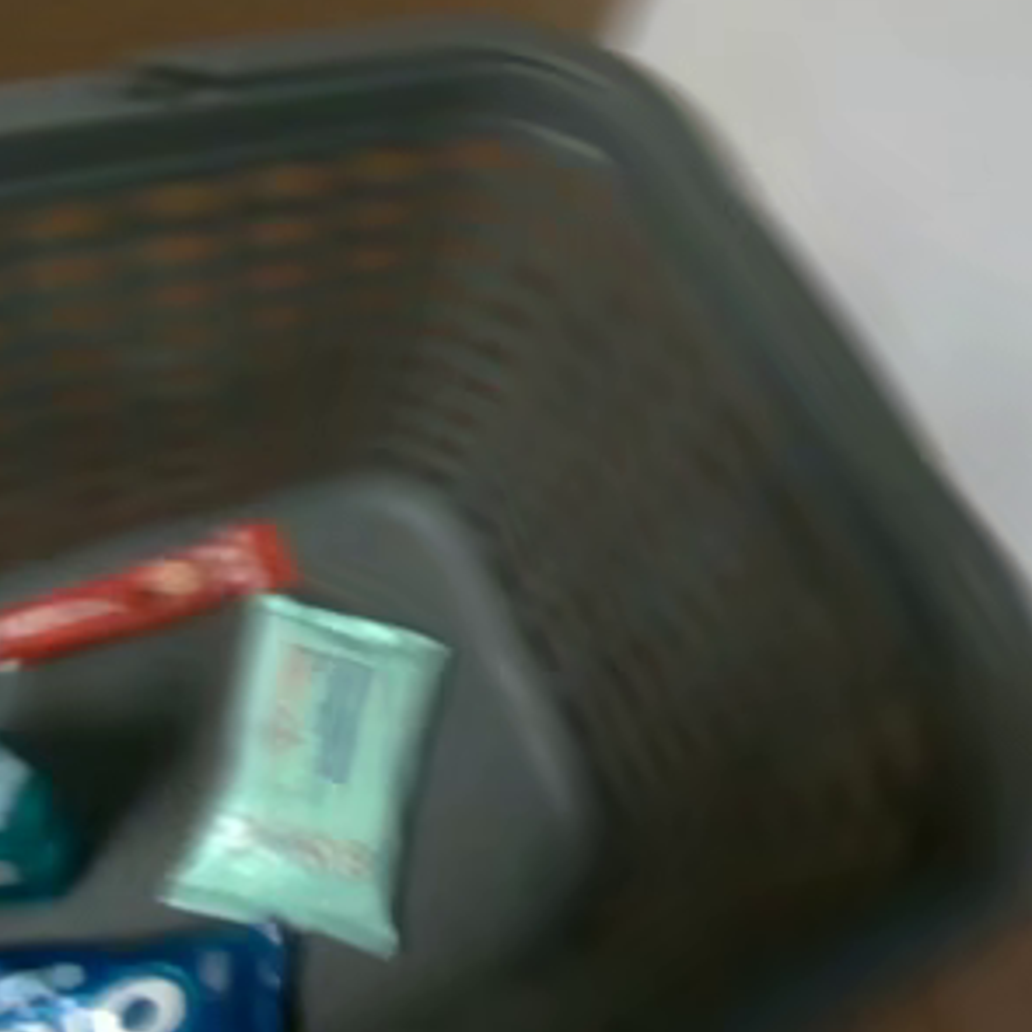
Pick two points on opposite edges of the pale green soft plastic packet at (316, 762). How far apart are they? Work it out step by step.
Physical size: about 12.3 cm
Edges: (281, 917), (351, 617)
Apparent size = sqrt((351 - 281)^2 + (917 - 617)^2) = 308 px
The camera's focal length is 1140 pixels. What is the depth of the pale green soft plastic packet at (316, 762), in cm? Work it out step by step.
Distance = focal length * physical size / apparent size = 1140 * 12.3 / 308 = 45.5 cm
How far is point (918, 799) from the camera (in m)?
0.307
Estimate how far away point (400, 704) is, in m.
0.479
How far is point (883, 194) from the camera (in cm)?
64.5
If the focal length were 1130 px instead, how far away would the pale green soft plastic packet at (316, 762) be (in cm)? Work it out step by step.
Distance = focal length * physical size / apparent size = 1130 * 12.3 / 308 = 45.1 cm
